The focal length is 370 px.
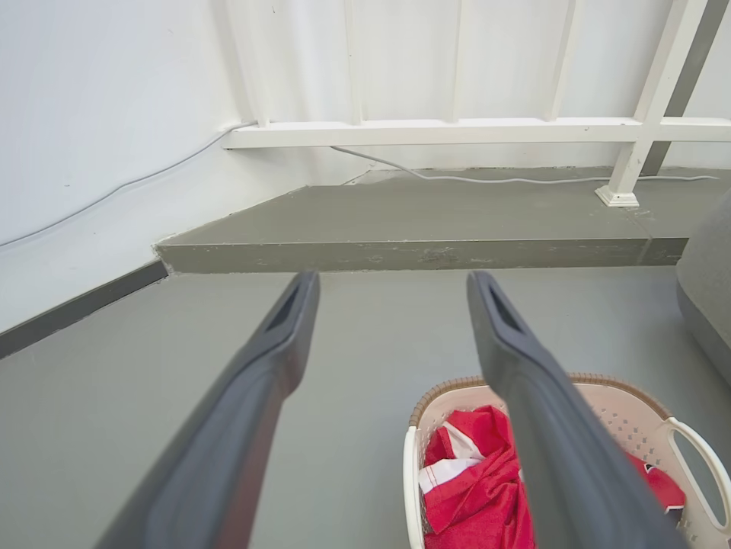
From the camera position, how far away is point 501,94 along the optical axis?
0.807 m

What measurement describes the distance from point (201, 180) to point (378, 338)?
0.470m

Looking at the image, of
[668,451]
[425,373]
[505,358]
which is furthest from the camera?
[425,373]

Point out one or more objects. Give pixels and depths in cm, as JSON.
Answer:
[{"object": "laundry basket", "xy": [620, 423], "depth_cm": 42.0}]

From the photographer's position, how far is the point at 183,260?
773mm

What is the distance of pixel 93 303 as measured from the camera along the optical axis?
2.345ft

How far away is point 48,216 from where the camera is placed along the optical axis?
1.979 ft

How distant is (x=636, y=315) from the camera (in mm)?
634

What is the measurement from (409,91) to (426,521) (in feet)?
2.617

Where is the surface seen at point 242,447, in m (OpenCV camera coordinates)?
(-0.022, 0.030, 0.067)

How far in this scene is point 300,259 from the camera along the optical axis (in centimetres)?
75.8

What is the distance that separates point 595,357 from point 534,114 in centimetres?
56.9

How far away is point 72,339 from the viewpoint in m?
0.671

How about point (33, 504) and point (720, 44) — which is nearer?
point (33, 504)

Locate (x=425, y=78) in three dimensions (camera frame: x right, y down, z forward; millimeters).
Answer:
(132, -434, 801)

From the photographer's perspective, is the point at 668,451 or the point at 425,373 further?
the point at 425,373

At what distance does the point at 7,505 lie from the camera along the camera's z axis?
0.463m

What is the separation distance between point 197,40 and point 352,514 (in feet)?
2.452
